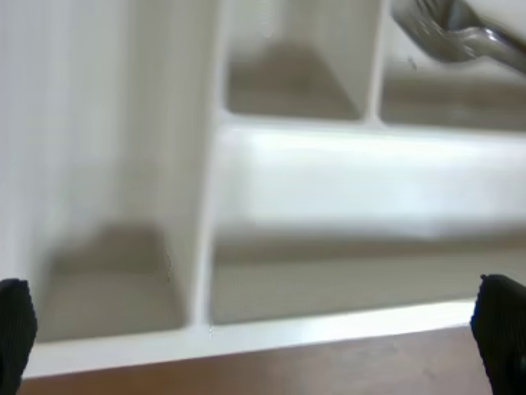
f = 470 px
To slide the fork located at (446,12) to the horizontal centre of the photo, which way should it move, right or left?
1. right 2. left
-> 2
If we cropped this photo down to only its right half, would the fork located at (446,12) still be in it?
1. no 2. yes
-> 2
